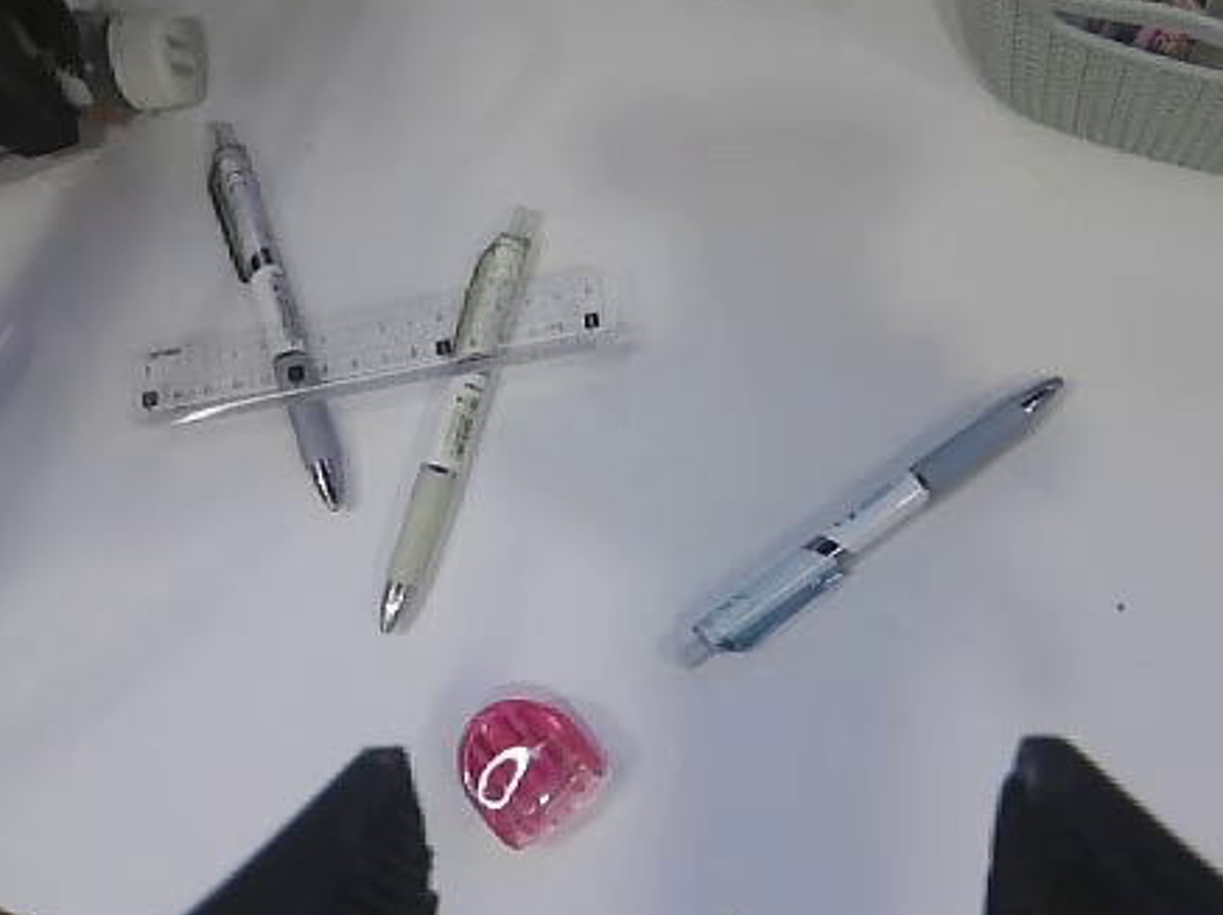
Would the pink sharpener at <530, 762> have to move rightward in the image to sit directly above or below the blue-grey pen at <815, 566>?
yes

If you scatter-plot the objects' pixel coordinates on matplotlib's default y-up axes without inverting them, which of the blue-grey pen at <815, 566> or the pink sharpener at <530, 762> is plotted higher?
the pink sharpener

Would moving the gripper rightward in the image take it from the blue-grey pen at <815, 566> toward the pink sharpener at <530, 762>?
no

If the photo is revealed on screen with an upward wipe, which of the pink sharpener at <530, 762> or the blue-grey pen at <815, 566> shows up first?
the pink sharpener

